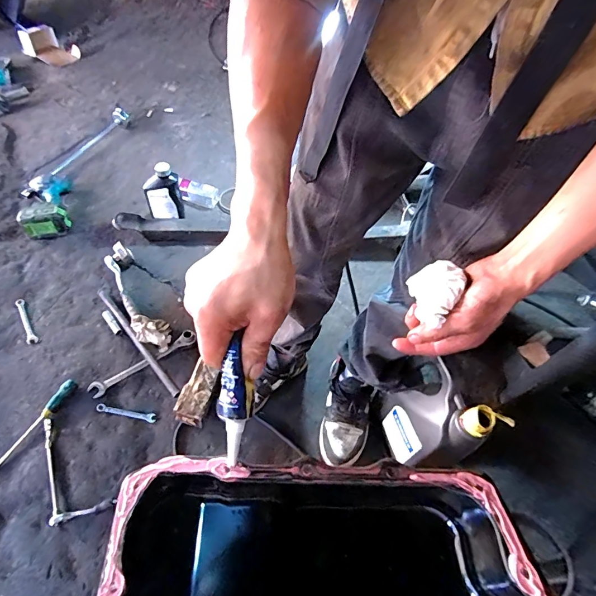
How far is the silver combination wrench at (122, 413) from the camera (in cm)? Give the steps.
Edges: (95, 407), (157, 419)
Real size across the view: about 14.8 cm
Apparent size = sqrt((157 - 95)^2 + (419 - 407)^2) = 63 px
Focal length: about 390 px
Depth = focal length * real size / apparent size = 390 * 14.8 / 63 = 91.6 cm
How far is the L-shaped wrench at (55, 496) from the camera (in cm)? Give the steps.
Edges: (50, 418), (56, 526)
Real size across the view: about 22.8 cm
Apparent size = sqrt((56 - 50)^2 + (526 - 418)^2) = 108 px
Depth = focal length * real size / apparent size = 390 * 22.8 / 108 = 82.3 cm
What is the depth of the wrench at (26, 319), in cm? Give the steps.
Edges: (17, 299), (34, 344)
Real size across the view: about 13.1 cm
Apparent size = sqrt((34 - 17)^2 + (344 - 299)^2) = 48 px
Depth = focal length * real size / apparent size = 390 * 13.1 / 48 = 106.4 cm
